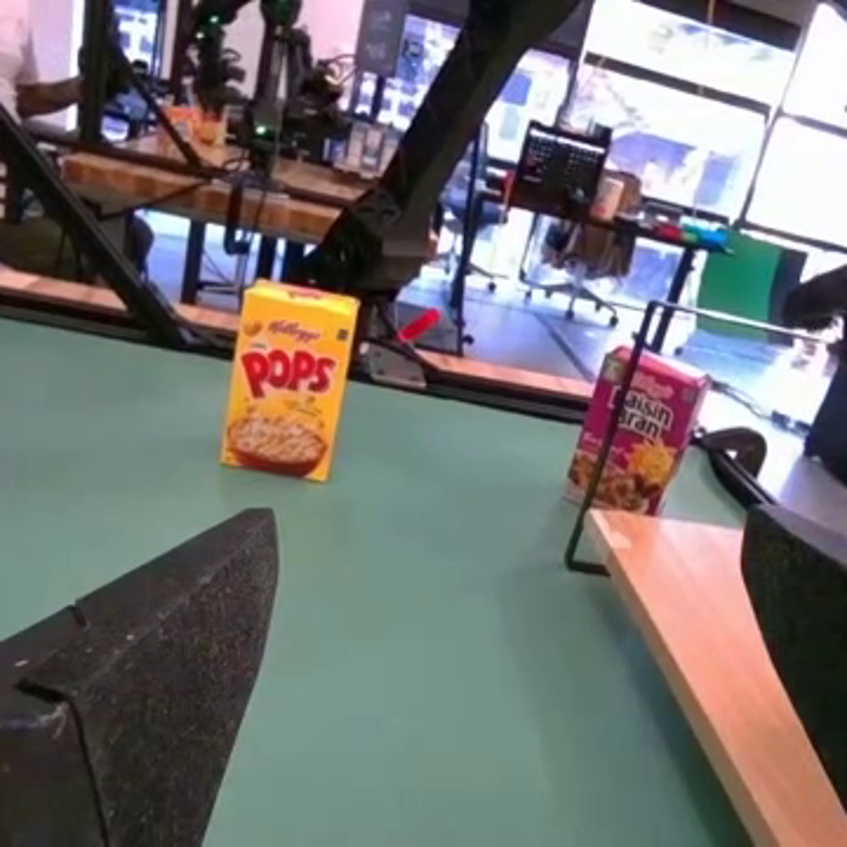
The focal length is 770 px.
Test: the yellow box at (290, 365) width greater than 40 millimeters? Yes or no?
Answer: Yes
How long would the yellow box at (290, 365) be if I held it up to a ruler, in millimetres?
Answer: 139
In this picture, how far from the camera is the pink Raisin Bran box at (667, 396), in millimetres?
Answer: 581
